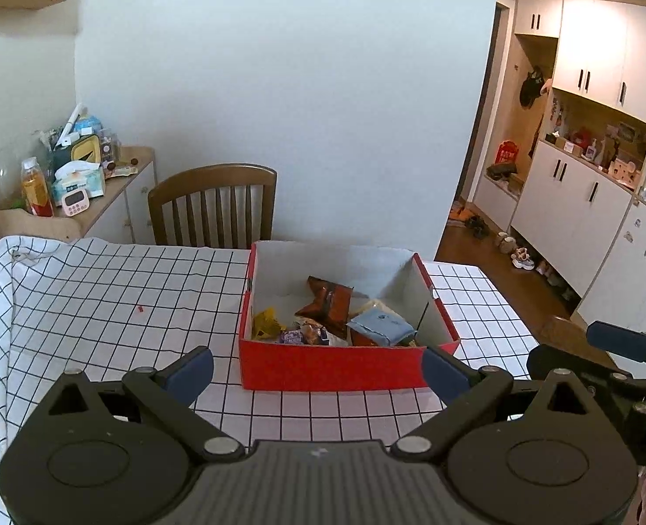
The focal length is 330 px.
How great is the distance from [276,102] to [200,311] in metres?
0.861

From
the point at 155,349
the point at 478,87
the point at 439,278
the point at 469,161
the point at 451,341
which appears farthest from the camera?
the point at 469,161

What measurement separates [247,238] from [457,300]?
0.816 m

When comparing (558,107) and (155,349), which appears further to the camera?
(558,107)

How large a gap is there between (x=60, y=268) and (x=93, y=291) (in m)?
0.137

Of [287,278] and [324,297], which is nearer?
[324,297]

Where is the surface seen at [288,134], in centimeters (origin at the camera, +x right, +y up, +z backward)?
(-12.6, 47.6, -115.5)

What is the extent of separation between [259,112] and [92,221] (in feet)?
2.292

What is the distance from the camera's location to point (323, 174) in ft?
4.161

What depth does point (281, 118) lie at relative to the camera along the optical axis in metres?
1.116

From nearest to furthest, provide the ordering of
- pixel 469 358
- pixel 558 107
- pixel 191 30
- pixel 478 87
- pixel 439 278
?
pixel 469 358 → pixel 439 278 → pixel 191 30 → pixel 478 87 → pixel 558 107

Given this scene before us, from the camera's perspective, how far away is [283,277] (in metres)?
0.561

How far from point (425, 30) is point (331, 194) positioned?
2.546 feet

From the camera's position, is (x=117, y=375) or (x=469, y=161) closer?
(x=117, y=375)

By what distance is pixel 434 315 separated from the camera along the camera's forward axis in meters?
0.464

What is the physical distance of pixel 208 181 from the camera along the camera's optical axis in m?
1.006

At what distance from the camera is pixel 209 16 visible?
844mm

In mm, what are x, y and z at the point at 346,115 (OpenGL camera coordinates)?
(89, 546, -1135)

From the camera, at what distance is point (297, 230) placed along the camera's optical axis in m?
1.403

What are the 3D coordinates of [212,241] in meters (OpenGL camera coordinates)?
(-0.401, 0.078, -1.145)

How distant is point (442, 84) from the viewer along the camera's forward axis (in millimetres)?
1088

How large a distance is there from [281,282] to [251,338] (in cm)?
12.3

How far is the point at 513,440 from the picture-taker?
0.176ft
